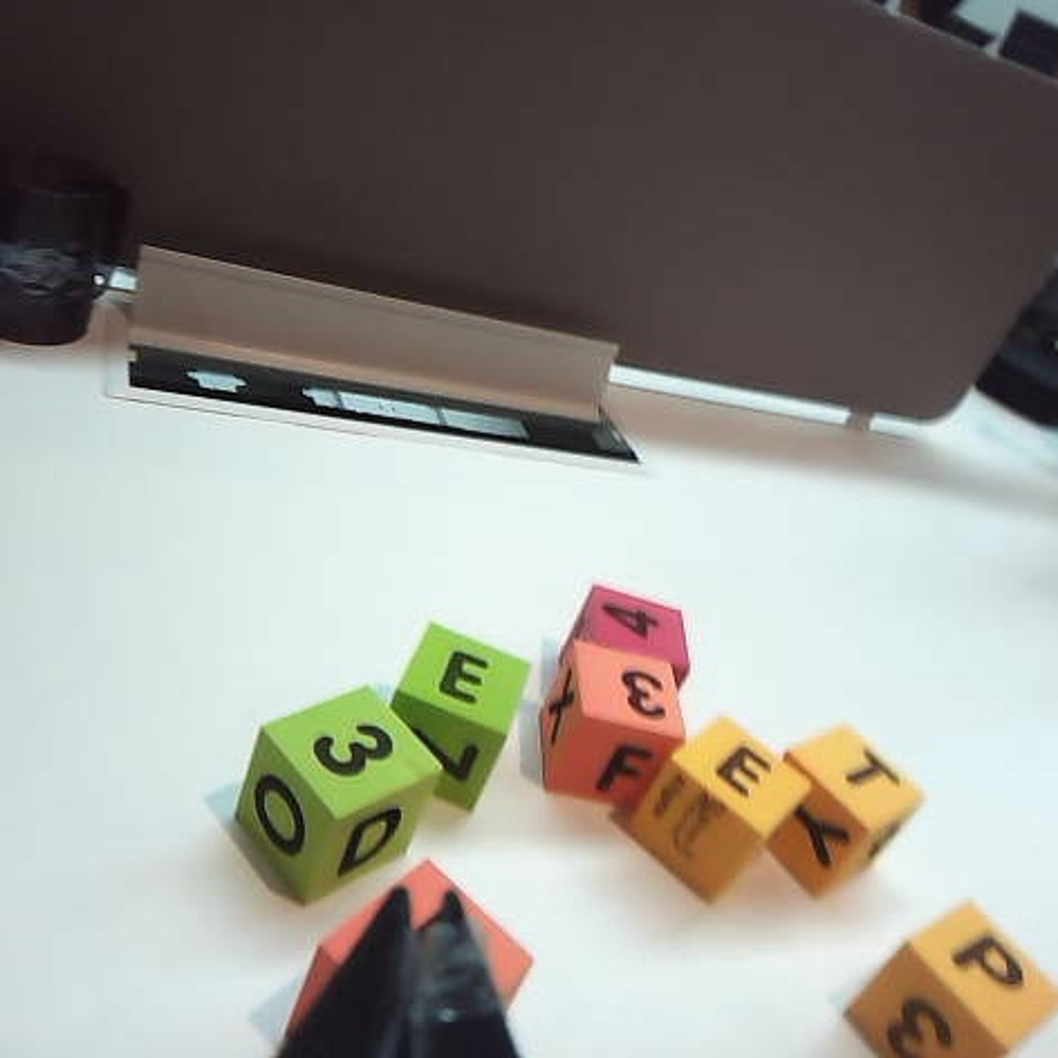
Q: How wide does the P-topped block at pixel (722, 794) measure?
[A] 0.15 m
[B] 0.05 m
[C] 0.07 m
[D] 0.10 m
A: [C] 0.07 m
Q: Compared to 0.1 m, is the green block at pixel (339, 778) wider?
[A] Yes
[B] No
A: [B] No
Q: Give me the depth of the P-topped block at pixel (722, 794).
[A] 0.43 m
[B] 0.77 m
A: [A] 0.43 m
